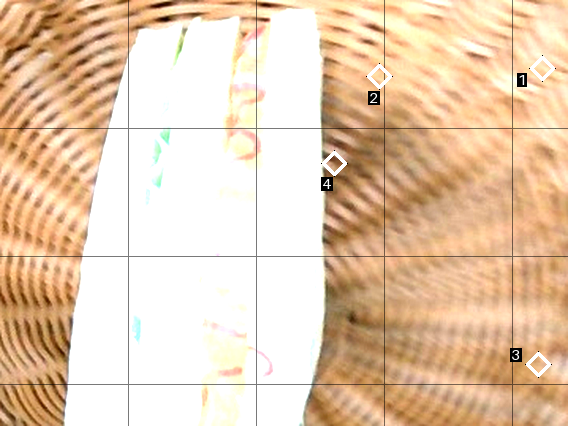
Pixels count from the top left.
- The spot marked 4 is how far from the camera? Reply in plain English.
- From where the picture was taken, the spot marked 4 is about 20.1 cm away.
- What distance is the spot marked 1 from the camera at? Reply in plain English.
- The distance from the camera to the spot marked 1 is 16.9 cm.
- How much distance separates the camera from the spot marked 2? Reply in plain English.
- The spot marked 2 appears at a camera distance of 18.9 cm.
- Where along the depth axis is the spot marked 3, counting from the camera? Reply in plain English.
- The distance from the camera to the spot marked 3 is 21.1 cm.
